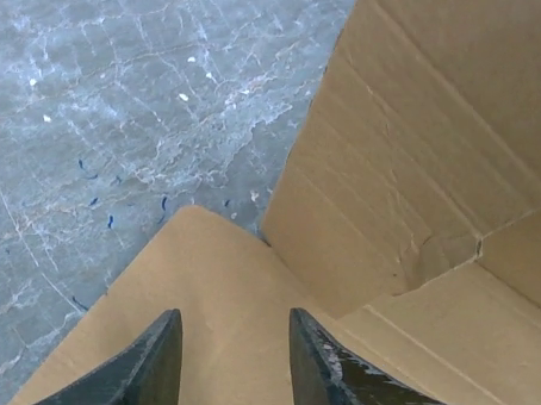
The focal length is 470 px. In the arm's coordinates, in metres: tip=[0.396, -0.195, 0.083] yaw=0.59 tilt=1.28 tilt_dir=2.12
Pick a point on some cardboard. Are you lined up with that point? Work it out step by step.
Cardboard: pixel (437, 220)
Going straight down, the gripper lands at: (213, 361)
Gap right in the image ≈ 0.049 m
Gap up in the image ≈ 0.016 m
Image right, in the arm's axes = (cos(yaw), sin(yaw)) = (cos(0.59), sin(0.59)) = (0.831, 0.556)
Image up, in the arm's axes = (-sin(yaw), cos(yaw)) = (-0.556, 0.831)
Move = gap right · image right + gap up · image up = 0.049 · (0.831, 0.556) + 0.016 · (-0.556, 0.831) = (0.032, 0.041) m
Target = tip + move = (0.396, -0.195) + (0.032, 0.041) = (0.428, -0.154) m
Length of the move = √(0.032² + 0.041²) = 0.052 m
Lined up (within 0.02 m)? 0.052 ≥ 0.02, so no
